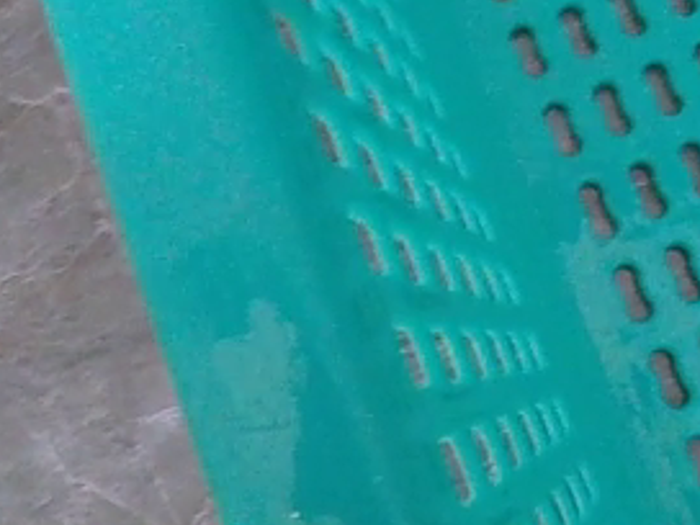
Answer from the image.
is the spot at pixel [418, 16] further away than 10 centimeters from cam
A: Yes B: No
A
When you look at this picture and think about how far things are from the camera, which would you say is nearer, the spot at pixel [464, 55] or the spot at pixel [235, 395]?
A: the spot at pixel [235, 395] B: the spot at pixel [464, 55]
A
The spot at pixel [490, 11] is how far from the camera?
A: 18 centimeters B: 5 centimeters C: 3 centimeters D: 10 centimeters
A
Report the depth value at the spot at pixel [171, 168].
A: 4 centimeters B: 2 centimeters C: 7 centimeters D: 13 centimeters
C
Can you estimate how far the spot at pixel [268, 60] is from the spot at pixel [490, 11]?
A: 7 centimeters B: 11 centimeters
B
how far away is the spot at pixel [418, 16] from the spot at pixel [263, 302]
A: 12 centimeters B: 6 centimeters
A
